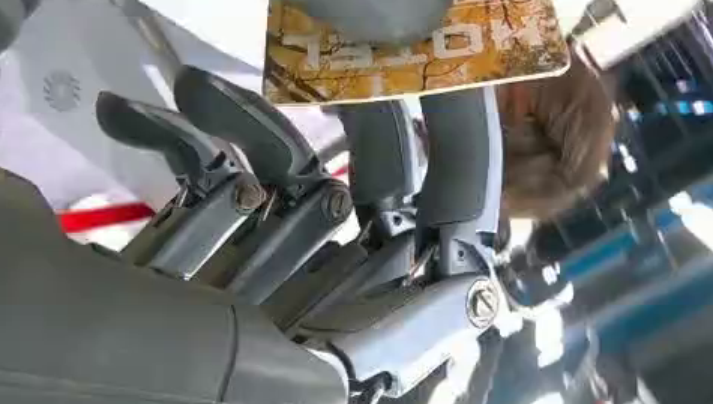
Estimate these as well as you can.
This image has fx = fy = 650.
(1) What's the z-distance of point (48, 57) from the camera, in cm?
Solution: 148.8cm.
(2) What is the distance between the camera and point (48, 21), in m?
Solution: It's 1.474m away.
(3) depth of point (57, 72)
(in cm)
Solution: Approximately 148.9cm.
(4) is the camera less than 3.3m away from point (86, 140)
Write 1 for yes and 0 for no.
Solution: 1
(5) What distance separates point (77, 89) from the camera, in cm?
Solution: Depth: 148.4cm.
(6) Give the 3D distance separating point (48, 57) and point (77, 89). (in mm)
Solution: The distance is about 94mm.
